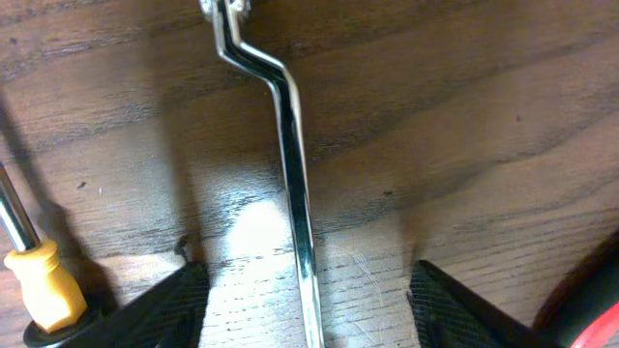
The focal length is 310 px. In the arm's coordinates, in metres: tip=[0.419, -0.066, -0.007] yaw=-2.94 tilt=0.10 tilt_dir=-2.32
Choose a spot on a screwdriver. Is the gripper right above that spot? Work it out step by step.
Screwdriver: at (52, 296)
Going straight down, the gripper lands at: (304, 277)
Gap right in the image ≈ -0.069 m
Gap up in the image ≈ 0.005 m (measured in the arm's xy plane; from this camera angle, the point appears below the landing spot)
Image right, in the arm's axes = (cos(yaw), sin(yaw)) = (cos(-2.94), sin(-2.94)) = (-0.980, -0.200)
Image up, in the arm's axes = (-sin(yaw), cos(yaw)) = (0.200, -0.980)
Move = gap right · image right + gap up · image up = -0.069 · (-0.980, -0.200) + 0.005 · (0.200, -0.980) = (0.069, 0.009) m
Target = tip + move = (0.419, -0.066) + (0.069, 0.009) = (0.488, -0.057) m
Length of the move = √(0.069² + 0.009²) = 0.070 m
Lined up (within 0.02 m)? 0.070 ≥ 0.02, so no
